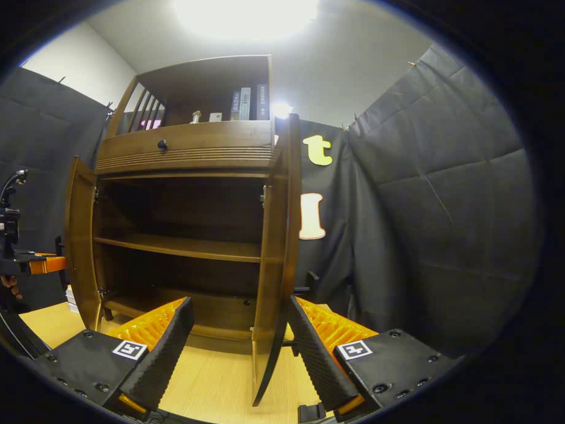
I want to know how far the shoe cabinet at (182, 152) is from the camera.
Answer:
430 millimetres
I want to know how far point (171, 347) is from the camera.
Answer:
70 millimetres
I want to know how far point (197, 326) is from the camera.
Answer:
445 millimetres
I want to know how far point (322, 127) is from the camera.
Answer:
1417 millimetres
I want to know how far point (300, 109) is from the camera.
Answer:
1441 millimetres
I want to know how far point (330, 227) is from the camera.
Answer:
1260 millimetres
